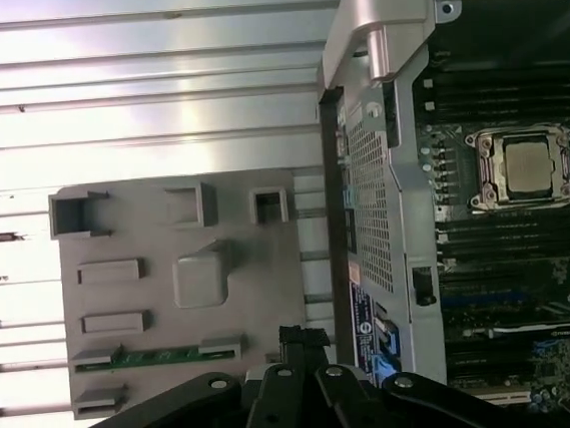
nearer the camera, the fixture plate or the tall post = The tall post
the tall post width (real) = 0.029 m
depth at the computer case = 0.207 m
